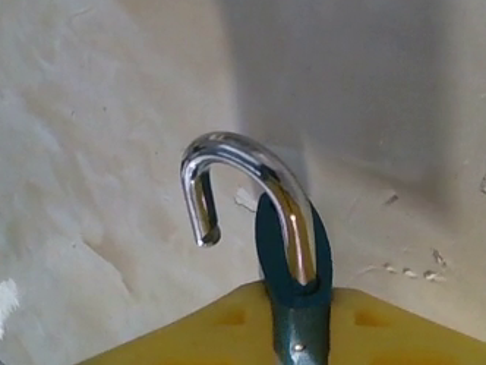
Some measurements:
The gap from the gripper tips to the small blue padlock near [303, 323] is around 0.7 centimetres.
